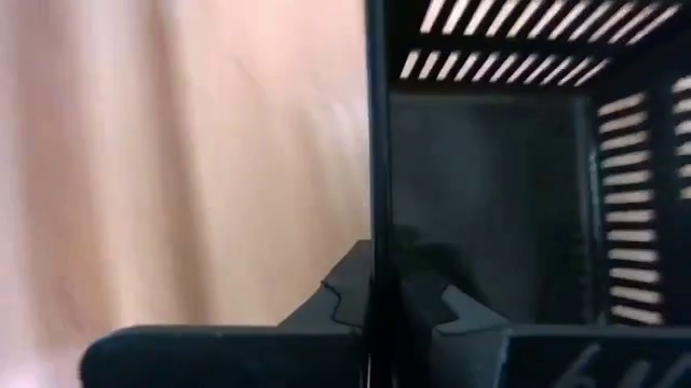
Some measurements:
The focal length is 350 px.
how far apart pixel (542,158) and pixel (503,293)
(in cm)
Somewhere around 6.9 centimetres.
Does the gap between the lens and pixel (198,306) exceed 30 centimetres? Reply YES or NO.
NO.
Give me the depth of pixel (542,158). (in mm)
The depth is 171 millimetres.
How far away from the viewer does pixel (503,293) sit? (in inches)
Pixel (503,293) sits about 6.5 inches away.
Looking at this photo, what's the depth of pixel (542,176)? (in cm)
The camera is 17.1 centimetres from pixel (542,176).
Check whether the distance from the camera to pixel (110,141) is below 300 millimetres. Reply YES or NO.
YES.
